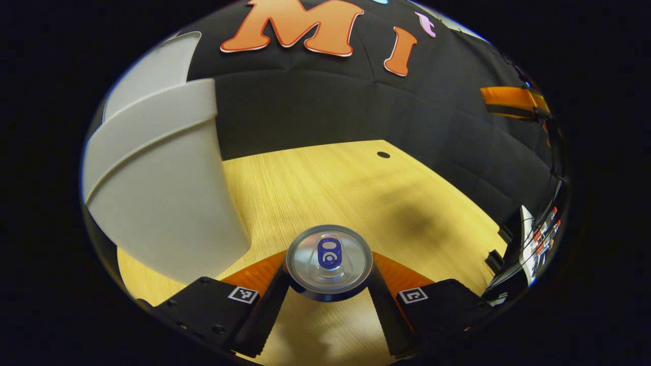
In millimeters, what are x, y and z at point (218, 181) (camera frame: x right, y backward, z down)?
(-124, -162, -11)

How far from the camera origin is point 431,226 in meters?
0.34

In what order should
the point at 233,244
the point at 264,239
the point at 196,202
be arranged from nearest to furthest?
the point at 196,202 < the point at 233,244 < the point at 264,239

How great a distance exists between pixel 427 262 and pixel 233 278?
0.35m

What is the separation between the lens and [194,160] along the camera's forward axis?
11.7 centimetres

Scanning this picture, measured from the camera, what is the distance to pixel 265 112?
0.40 meters

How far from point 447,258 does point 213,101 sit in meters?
0.50

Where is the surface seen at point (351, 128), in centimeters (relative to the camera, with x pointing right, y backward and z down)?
(10.3, -61.1, -28.1)

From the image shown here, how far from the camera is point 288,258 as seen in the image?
105mm

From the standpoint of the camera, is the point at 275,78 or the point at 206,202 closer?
the point at 206,202

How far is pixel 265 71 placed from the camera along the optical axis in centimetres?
28.8

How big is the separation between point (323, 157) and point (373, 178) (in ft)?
0.62

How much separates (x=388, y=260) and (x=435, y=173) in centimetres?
60.9

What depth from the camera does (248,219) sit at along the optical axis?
1.077 ft

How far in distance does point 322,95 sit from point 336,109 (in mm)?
86

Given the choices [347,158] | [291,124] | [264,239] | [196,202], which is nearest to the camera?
[196,202]

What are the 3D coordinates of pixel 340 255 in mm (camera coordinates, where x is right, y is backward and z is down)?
(10, -105, 52)

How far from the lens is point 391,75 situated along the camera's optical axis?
437mm

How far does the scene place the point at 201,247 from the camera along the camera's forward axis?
16.8cm

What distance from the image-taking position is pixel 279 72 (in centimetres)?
30.8

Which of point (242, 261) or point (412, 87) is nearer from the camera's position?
point (242, 261)

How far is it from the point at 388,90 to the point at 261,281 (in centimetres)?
72.2

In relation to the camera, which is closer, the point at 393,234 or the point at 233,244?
the point at 233,244
